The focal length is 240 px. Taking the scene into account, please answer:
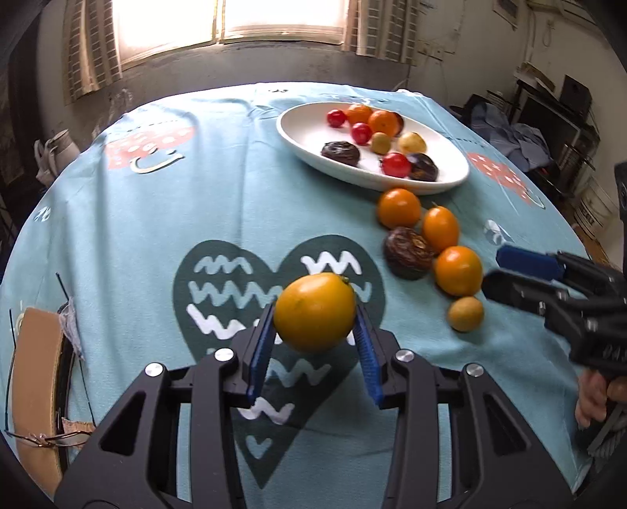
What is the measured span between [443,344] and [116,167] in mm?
387

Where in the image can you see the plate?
(297, 135)

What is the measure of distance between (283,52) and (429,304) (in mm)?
1117

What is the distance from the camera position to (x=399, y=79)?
3.067 ft

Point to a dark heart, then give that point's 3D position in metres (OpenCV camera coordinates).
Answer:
[220, 297], at (-0.060, 0.031, 0.145)

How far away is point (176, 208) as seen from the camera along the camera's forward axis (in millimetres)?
191

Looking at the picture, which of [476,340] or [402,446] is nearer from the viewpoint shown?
[402,446]

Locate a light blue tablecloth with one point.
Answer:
(156, 219)

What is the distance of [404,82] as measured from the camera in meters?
0.937

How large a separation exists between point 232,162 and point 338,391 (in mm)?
242

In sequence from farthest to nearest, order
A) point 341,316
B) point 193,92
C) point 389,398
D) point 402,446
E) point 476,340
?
point 193,92 → point 476,340 → point 341,316 → point 389,398 → point 402,446

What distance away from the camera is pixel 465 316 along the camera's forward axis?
134 mm

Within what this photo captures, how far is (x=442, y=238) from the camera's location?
0.570ft

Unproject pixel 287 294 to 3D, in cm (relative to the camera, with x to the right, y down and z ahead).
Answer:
(-1.2, 2.0, 10.5)

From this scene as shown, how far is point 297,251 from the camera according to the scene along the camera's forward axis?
17.7 centimetres

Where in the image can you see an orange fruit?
[314,311]

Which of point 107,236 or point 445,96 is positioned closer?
point 107,236

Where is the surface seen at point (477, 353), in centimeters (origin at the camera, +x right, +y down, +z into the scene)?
(11.5, 7.4, 12.8)

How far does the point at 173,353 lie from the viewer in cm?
11.4

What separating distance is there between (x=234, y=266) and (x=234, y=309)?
0.110 ft

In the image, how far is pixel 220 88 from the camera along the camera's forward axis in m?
0.514
